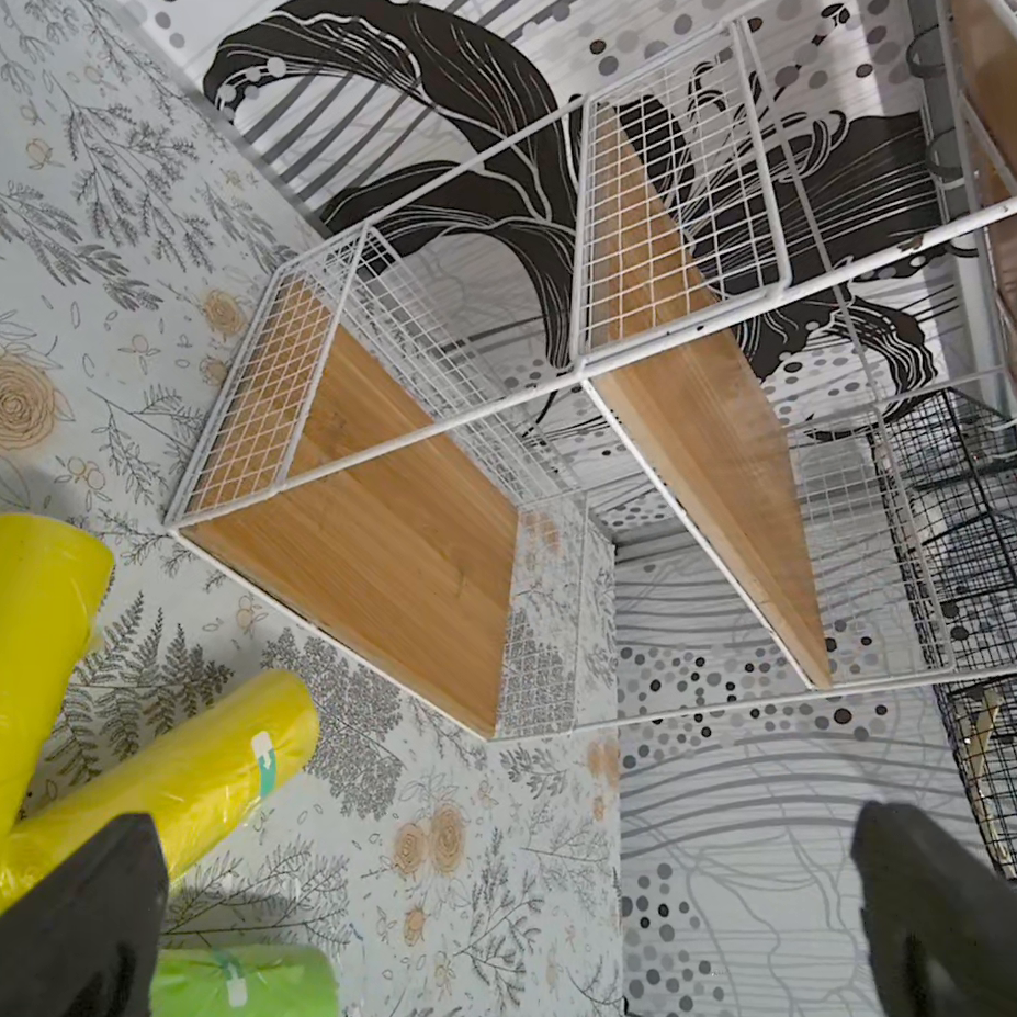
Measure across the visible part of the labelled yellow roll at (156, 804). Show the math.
Actual size ≈ 4.8 cm
Edge pixels: (128, 758), (193, 863)
Apparent size = √((193 − 128)² + (863 − 758)²) = 123 px
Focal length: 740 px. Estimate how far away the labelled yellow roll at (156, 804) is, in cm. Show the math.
Distance from the camera = focal length × actual size ÷ apparent size = 740 × 4.8 ÷ 123 = 28.9 cm
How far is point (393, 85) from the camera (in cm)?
51.1
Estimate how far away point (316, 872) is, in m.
0.405
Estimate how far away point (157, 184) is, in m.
0.435
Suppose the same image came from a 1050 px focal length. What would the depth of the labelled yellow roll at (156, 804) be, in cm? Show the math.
Distance from the camera = focal length × actual size ÷ apparent size = 1050 × 4.8 ÷ 123 = 41.0 cm
